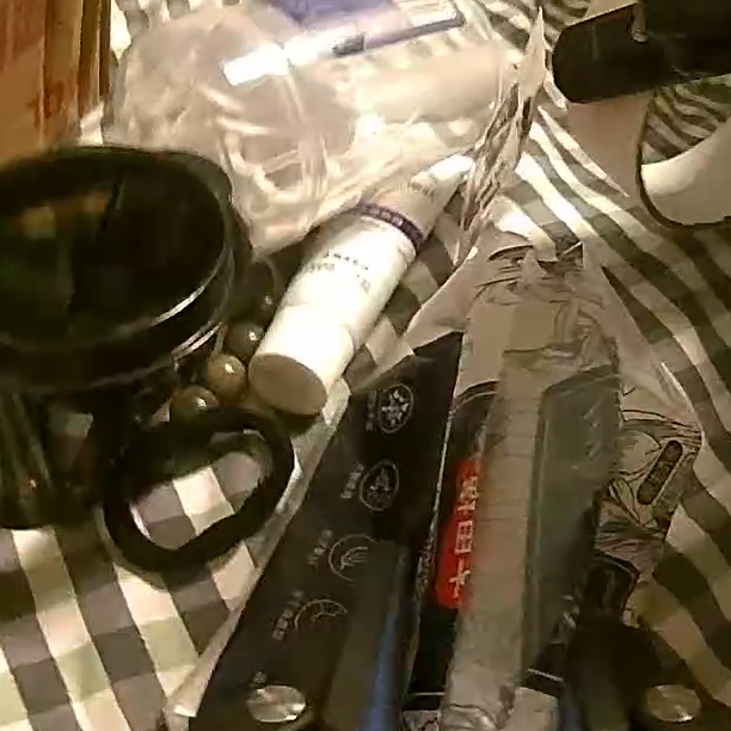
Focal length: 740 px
The white plastic bottle at pixel (325, 92) lies at a distance from the small white tube at pixel (358, 259) of about 0.044 m.
The width across the small white tube works out to 0.024 m.
